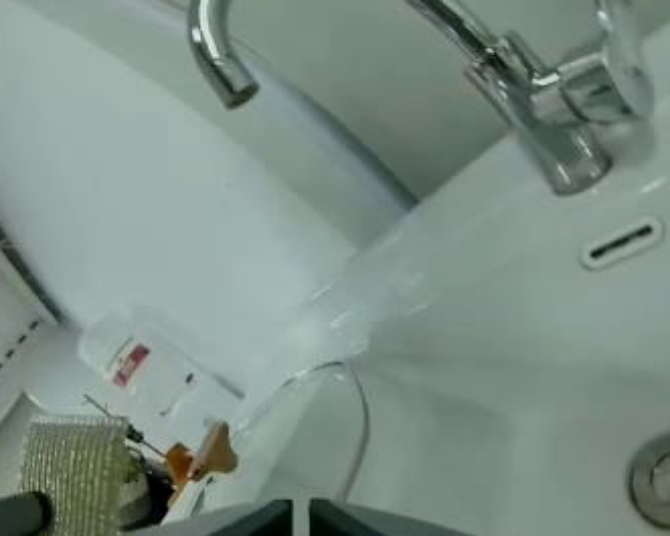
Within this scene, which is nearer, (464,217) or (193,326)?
(464,217)

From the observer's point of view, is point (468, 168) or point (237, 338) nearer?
point (468, 168)

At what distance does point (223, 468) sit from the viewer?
238 mm

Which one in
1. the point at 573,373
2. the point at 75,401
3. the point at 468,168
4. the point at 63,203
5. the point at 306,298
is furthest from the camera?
the point at 75,401

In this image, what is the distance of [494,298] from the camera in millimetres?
225

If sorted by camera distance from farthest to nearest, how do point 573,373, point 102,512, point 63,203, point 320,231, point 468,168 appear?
point 63,203 → point 320,231 → point 468,168 → point 573,373 → point 102,512

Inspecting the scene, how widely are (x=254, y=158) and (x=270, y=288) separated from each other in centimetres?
24.3

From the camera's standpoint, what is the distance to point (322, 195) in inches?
16.31

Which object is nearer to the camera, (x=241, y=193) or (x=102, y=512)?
(x=102, y=512)

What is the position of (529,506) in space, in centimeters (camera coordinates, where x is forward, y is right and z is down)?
(16.9, 15.8, 17.0)

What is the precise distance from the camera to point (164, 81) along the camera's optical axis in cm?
36.8

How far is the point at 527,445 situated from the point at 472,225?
0.202 meters

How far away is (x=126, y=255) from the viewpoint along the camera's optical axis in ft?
2.562

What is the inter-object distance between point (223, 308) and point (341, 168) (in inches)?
17.19

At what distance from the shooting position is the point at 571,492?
0.510 ft

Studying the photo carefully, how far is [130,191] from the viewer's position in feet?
1.812

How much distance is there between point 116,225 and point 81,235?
1.087 feet

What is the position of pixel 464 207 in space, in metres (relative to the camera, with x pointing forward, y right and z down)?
(0.290, 0.121, -0.060)

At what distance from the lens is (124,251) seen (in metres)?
0.771

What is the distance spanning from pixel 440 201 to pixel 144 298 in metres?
1.011

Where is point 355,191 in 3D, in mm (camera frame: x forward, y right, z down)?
(452, 29, -111)

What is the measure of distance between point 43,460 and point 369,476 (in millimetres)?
314

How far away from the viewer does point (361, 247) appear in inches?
15.97
